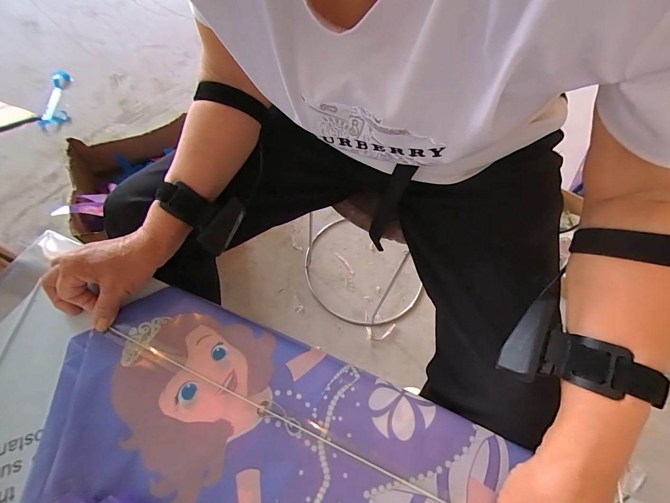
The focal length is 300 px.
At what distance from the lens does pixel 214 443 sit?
0.909ft

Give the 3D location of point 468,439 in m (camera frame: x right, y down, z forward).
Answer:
(0.129, 0.182, 0.289)

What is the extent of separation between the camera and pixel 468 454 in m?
0.284

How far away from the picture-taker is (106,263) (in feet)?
0.961

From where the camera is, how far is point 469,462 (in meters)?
0.281

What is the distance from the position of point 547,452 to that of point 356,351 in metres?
0.573

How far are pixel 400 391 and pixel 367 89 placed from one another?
0.932 ft

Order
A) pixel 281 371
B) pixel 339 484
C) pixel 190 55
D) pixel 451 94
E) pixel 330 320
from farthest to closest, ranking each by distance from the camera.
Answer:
pixel 190 55 > pixel 330 320 > pixel 281 371 > pixel 339 484 > pixel 451 94

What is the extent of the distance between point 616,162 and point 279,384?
336 mm

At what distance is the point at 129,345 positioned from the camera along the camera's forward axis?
0.314 m

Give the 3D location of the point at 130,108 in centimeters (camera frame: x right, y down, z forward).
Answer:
(-77.3, -54.1, 113.1)

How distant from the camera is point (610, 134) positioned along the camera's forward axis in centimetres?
20.4

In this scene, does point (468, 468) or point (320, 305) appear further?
point (320, 305)

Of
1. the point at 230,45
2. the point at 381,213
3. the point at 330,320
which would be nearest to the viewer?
the point at 230,45

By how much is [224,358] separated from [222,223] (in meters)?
0.151

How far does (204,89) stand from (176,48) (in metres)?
1.315

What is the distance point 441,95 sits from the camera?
0.195 metres

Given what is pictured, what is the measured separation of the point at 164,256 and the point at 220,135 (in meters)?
0.145

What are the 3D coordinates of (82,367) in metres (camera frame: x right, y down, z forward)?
(-0.255, 0.117, 0.302)

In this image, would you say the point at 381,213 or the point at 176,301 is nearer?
the point at 176,301

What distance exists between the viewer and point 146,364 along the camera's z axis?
1.006ft

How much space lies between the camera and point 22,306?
0.326 metres

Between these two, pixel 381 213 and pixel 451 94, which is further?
pixel 381 213
